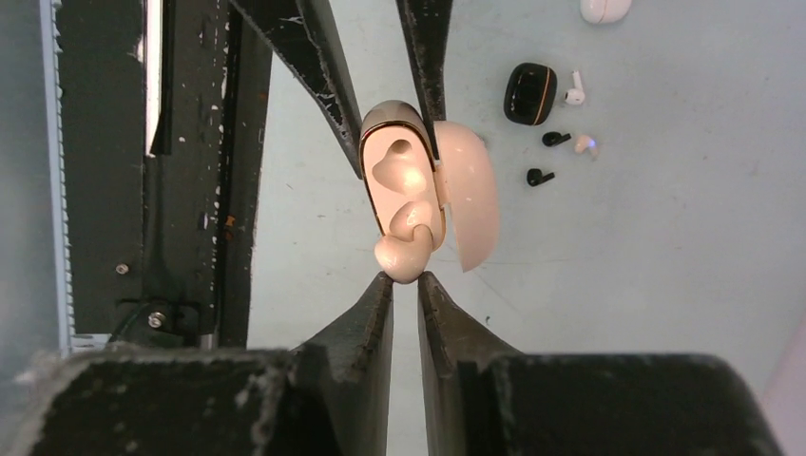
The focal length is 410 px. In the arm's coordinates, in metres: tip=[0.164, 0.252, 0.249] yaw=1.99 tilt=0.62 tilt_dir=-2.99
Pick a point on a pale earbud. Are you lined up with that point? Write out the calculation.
Pale earbud: pixel (401, 256)
Going straight down, the gripper lands at: (359, 174)
Offset right in the image ≈ -0.003 m
Offset up in the image ≈ 0.013 m (as if seen from straight overhead; perspective puts the point's pixel below the landing spot)
Image right, in the arm's axes = (cos(yaw), sin(yaw)) = (cos(1.99), sin(1.99)) = (-0.407, 0.913)
Image up, in the arm's axes = (-sin(yaw), cos(yaw)) = (-0.913, -0.407)
Move = offset right × image right + offset up × image up = -0.003 × (-0.407, 0.913) + 0.013 × (-0.913, -0.407) = (-0.011, -0.008) m
New position = tip + move = (0.164, 0.252) + (-0.011, -0.008) = (0.153, 0.244) m
Distance to move = √((-0.011)² + (-0.008)²) = 0.014 m
Lined up (within 0.02 m)? 0.014 < 0.02, so yes
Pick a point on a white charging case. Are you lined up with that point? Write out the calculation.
White charging case: pixel (415, 184)
Going straight down, the gripper lands at: (359, 174)
Offset right in the image ≈ 0.002 m
Offset up in the image ≈ 0.036 m (as if seen from straight overhead; perspective puts the point's pixel below the landing spot)
Image right, in the arm's axes = (cos(yaw), sin(yaw)) = (cos(1.99), sin(1.99)) = (-0.407, 0.913)
Image up, in the arm's axes = (-sin(yaw), cos(yaw)) = (-0.913, -0.407)
Move = offset right × image right + offset up × image up = 0.002 × (-0.407, 0.913) + 0.036 × (-0.913, -0.407) = (-0.034, -0.013) m
New position = tip + move = (0.164, 0.252) + (-0.034, -0.013) = (0.130, 0.239) m
Distance to move = √((-0.034)² + (-0.013)²) = 0.036 m
Lined up (within 0.02 m)? 0.036 ≥ 0.02, so no
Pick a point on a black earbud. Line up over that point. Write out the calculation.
Black earbud: pixel (535, 178)
Going straight down, the gripper lands at: (359, 174)
Offset right in the image ≈ 0.171 m
Offset up in the image ≈ -0.008 m
Image right, in the arm's axes = (cos(yaw), sin(yaw)) = (cos(1.99), sin(1.99)) = (-0.407, 0.913)
Image up, in the arm's axes = (-sin(yaw), cos(yaw)) = (-0.913, -0.407)
Move = offset right × image right + offset up × image up = 0.171 × (-0.407, 0.913) + (-0.008) × (-0.913, -0.407) = (-0.062, 0.159) m
New position = tip + move = (0.164, 0.252) + (-0.062, 0.159) = (0.102, 0.411) m
Distance to move = √((-0.062)² + 0.159²) = 0.171 m
Already lined up (within 0.02 m)? 0.171 ≥ 0.02, so no
